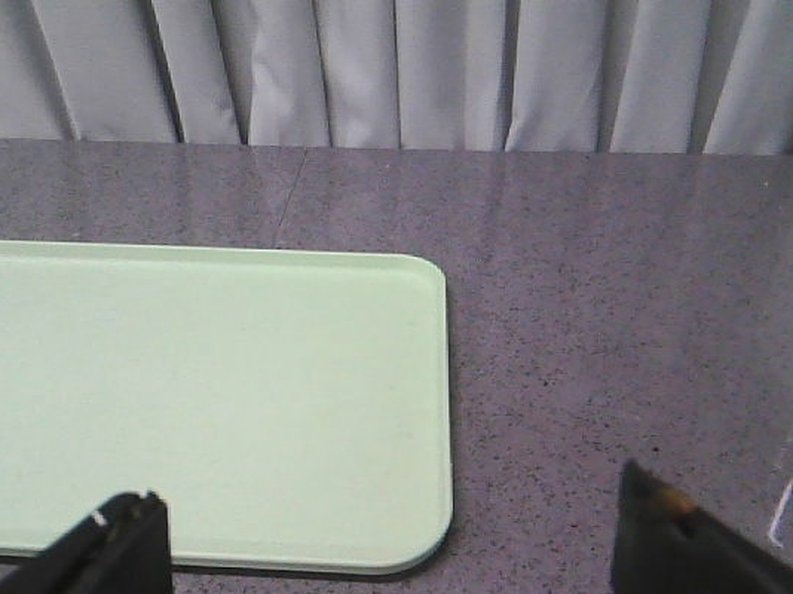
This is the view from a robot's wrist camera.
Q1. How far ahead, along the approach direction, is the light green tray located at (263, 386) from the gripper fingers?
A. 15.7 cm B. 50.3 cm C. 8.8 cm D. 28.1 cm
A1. D

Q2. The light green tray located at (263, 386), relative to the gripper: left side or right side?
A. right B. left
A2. B

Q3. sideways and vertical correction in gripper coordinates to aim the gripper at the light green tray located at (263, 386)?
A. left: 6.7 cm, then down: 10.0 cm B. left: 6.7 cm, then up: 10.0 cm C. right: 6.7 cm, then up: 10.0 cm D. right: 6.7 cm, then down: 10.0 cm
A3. A

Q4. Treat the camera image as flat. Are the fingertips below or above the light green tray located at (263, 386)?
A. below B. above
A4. A

